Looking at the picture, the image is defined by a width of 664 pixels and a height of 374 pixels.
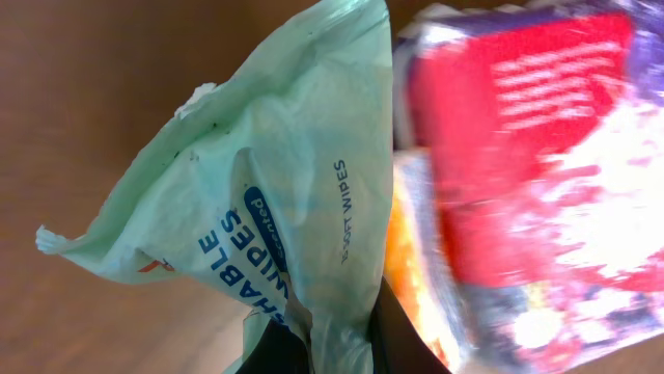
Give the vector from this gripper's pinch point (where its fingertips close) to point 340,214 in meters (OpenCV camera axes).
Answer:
(0.003, -0.028, -0.017)

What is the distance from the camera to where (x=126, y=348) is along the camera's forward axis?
142 mm

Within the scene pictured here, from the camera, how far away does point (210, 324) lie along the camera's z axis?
5.79 inches

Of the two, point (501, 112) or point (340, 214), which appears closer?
point (340, 214)

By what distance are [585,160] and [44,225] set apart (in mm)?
203

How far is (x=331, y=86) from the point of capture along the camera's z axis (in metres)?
0.081

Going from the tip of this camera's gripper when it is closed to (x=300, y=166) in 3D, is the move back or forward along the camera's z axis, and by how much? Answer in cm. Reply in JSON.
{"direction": "back", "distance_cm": 1.8}

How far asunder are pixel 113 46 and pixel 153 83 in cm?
1.9

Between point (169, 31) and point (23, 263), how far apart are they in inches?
4.24

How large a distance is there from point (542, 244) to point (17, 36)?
20.2cm

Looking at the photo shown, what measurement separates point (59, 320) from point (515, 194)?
18.2 centimetres

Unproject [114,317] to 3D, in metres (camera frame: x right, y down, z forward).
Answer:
(-0.090, 0.055, 0.140)

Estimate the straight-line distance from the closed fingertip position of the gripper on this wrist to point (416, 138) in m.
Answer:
0.060

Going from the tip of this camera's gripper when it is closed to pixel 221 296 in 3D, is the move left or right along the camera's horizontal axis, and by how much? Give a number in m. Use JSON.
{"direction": "left", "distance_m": 0.047}

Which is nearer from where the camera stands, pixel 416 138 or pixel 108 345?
pixel 416 138

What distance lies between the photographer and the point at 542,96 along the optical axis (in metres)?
0.112

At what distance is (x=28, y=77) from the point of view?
124 millimetres

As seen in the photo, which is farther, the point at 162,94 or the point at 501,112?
the point at 162,94

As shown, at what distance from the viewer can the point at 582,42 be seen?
0.114 m

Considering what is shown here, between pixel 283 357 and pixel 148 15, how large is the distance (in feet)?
0.438

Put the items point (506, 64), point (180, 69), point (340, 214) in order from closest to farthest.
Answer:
point (340, 214)
point (506, 64)
point (180, 69)

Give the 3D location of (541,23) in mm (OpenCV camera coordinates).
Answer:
(71, -54, 112)

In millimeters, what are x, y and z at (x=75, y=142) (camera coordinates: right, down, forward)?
(-99, -17, 130)

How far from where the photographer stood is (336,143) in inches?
3.11

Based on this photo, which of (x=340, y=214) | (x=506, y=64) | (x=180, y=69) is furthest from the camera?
(x=180, y=69)

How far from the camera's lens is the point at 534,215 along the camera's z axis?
4.51 inches

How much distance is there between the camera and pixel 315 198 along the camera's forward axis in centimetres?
7.7
